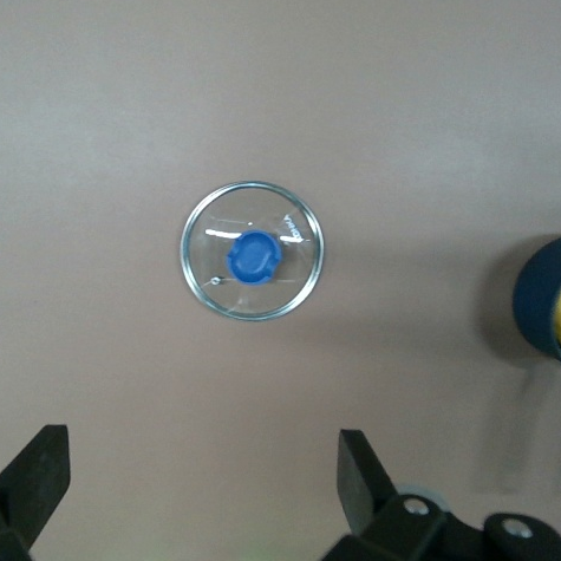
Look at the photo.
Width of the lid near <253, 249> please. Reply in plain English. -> 17.4 cm, roughly.
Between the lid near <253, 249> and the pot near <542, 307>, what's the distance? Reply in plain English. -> ~33.5 cm
